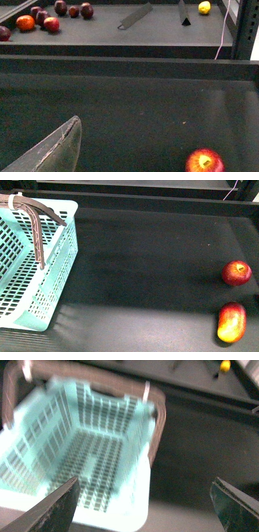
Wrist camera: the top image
In image space, the end effector points at the apple located at [205, 169] after moving down.
The lateral shift required before the jaws line up with the apple located at [205, 169] is 86 mm to the right.
Ignoring sideways offset, the apple located at [205, 169] is ahead of the fingertips along the gripper's axis by 225 mm.
